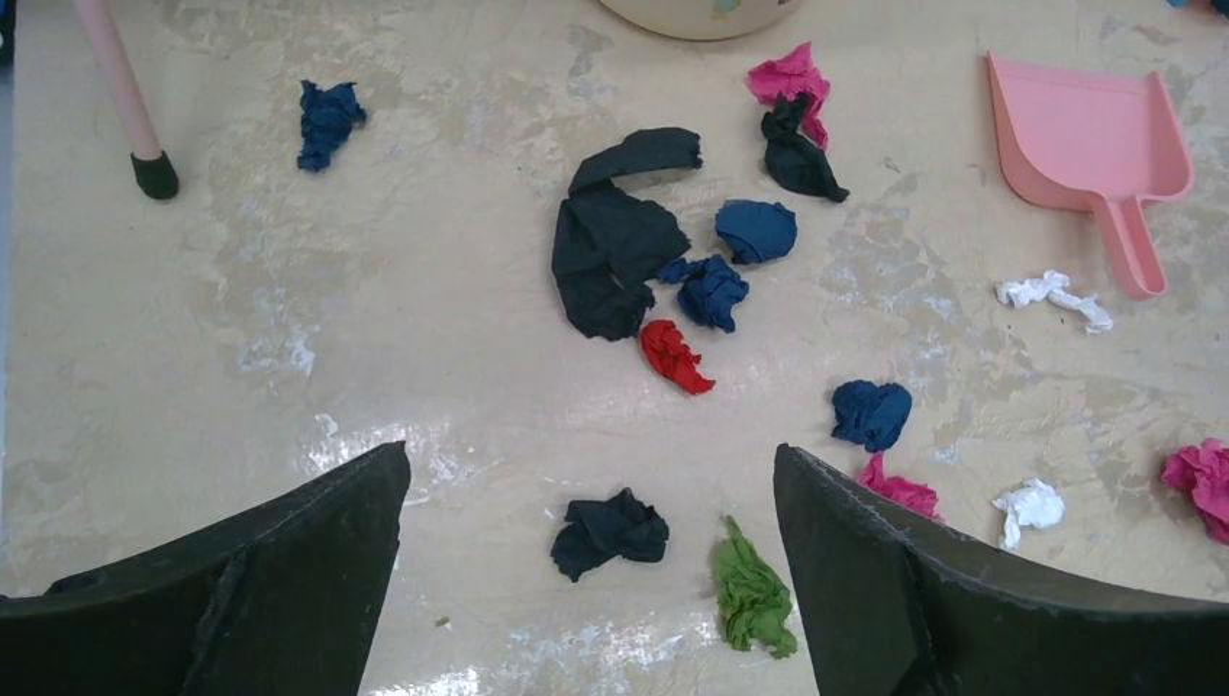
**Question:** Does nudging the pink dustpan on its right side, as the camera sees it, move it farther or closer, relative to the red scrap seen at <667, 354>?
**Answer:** closer

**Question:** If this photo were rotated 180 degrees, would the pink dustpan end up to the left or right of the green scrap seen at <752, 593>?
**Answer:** left

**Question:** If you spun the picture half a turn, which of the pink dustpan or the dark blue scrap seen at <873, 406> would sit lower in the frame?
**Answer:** the pink dustpan

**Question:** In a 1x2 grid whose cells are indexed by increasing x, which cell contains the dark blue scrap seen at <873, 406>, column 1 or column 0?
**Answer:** column 1

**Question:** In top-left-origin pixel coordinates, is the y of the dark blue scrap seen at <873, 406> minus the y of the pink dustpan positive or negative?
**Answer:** positive

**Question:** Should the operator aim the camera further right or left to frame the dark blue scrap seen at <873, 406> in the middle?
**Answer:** right

